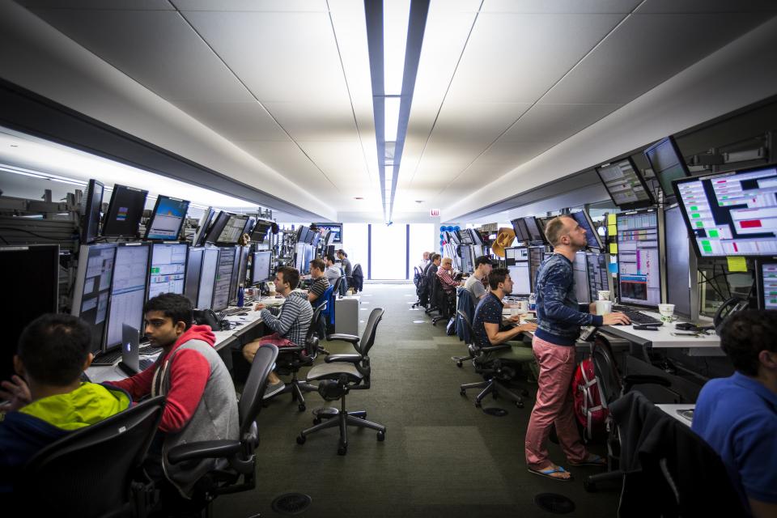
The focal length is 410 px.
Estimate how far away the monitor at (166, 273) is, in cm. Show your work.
Endpoints: (170, 242), (166, 292)
Real span ≈ 35.4 cm
Apparent span = √((170 - 166)² + (292 - 242)²) = 50 px
Depth = focal length · real span / apparent span = 410 · 35.4 / 50 = 290.3 cm
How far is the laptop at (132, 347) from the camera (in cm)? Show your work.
Endpoints: (122, 323), (144, 369)
Real span ≈ 25.6 cm
Apparent span = √((144 - 122)² + (369 - 323)²) = 51 px
Depth = focal length · real span / apparent span = 410 · 25.6 / 51 = 205.8 cm
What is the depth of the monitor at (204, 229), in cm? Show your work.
Endpoints: (212, 207), (196, 246)
Real span ≈ 38.2 cm
Apparent span = √((212 - 196)² + (246 - 207)²) = 42 px
Depth = focal length · real span / apparent span = 410 · 38.2 / 42 = 372.9 cm
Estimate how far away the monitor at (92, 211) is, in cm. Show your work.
Endpoints: (95, 179), (88, 243)
Real span ≈ 34.2 cm
Apparent span = √((95 - 88)² + (243 - 179)²) = 64 px
Depth = focal length · real span / apparent span = 410 · 34.2 / 64 = 219.1 cm
